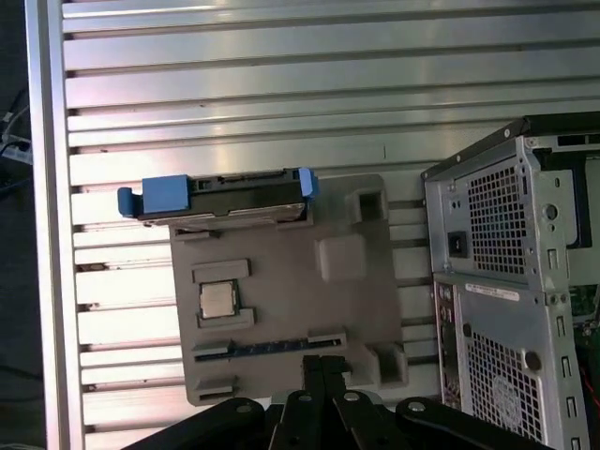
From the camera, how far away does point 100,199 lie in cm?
37.5

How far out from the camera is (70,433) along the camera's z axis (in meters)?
0.36

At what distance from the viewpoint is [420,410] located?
10.7 centimetres

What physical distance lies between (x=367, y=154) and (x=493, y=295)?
0.19 metres

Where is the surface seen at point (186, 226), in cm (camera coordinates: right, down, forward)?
(-8.5, -0.3, 28.0)

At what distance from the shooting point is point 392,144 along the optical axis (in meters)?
0.38

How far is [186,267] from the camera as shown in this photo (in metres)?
0.36

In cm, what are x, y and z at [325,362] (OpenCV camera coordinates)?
(1.1, 5.2, 14.7)

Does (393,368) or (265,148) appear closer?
(393,368)

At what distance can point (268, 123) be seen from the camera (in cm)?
38.2

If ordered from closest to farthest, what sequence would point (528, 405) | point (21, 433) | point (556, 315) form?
1. point (556, 315)
2. point (528, 405)
3. point (21, 433)

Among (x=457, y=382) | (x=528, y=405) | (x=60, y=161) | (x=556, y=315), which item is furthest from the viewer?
(x=60, y=161)

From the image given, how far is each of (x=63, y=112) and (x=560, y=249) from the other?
1.455 ft

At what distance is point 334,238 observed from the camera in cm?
36.8

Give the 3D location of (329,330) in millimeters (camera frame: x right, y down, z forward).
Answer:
(31, 98, 366)

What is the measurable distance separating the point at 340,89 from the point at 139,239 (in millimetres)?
257

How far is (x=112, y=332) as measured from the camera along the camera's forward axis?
37.0cm

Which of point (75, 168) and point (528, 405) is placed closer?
point (528, 405)

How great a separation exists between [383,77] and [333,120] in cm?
7.1

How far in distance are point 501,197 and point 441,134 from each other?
0.462 feet

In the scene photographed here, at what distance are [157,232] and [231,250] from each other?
78 millimetres

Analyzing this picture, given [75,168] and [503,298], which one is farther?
[75,168]

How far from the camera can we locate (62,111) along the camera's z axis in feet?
1.23
